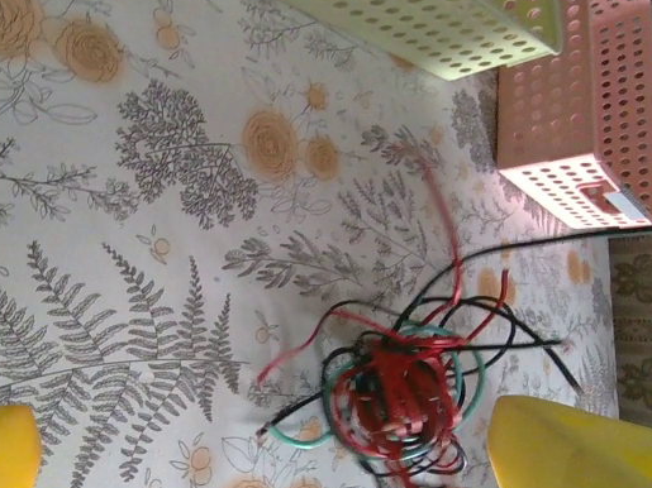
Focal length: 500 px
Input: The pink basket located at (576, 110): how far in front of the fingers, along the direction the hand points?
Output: Roughly 0.342 m
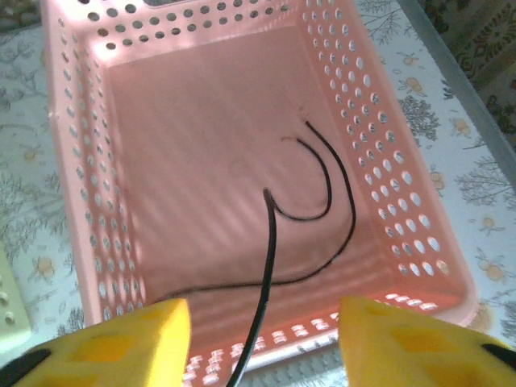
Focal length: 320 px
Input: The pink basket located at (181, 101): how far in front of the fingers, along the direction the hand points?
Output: Roughly 0.225 m
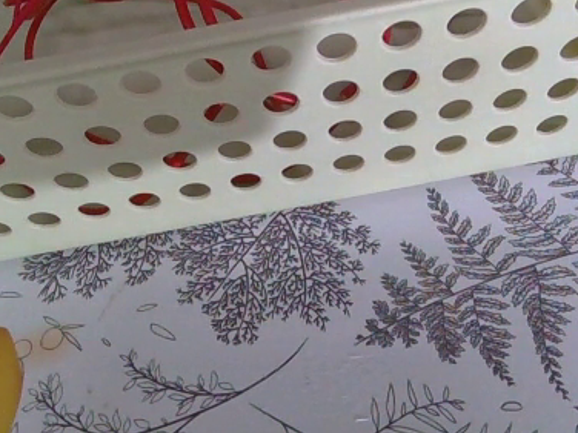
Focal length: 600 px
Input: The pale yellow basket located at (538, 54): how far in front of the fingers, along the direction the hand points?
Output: Roughly 0.069 m
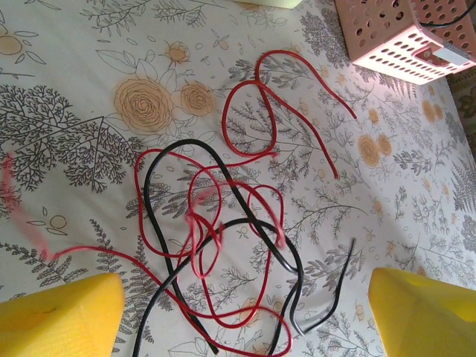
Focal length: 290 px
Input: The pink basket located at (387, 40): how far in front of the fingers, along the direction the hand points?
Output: Roughly 0.284 m
